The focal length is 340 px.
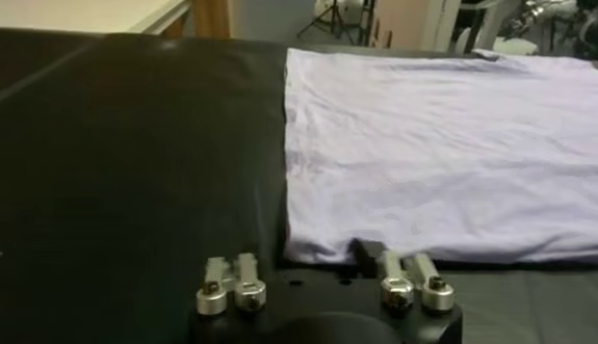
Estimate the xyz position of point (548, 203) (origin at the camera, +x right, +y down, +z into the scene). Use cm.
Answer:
(22.5, 2.8, 30.5)

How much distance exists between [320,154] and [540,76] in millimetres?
446

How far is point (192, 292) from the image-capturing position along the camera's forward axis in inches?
9.01

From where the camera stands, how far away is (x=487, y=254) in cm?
25.8

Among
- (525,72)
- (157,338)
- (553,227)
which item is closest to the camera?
(157,338)

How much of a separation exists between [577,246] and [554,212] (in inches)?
1.52

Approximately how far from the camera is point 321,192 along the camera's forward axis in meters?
0.304

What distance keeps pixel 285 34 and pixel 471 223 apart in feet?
9.562

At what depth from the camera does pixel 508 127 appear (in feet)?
1.366

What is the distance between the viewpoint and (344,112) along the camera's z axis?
0.422m

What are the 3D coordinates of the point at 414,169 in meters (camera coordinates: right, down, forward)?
(0.114, -0.002, 0.335)

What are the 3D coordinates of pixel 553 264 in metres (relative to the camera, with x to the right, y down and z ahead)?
(0.196, 0.071, 0.260)

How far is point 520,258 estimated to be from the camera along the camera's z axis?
10.23 inches

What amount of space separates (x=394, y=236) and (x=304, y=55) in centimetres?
39.0

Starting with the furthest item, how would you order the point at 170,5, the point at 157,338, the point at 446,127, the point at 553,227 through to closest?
the point at 170,5
the point at 446,127
the point at 553,227
the point at 157,338

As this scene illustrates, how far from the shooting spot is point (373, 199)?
11.92 inches

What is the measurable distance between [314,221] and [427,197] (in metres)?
0.109

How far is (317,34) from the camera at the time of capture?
299.6 cm

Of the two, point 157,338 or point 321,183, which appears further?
point 321,183

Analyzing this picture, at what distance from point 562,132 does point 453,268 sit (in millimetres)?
288

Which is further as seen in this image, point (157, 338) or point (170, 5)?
point (170, 5)

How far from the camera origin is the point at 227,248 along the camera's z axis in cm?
25.9
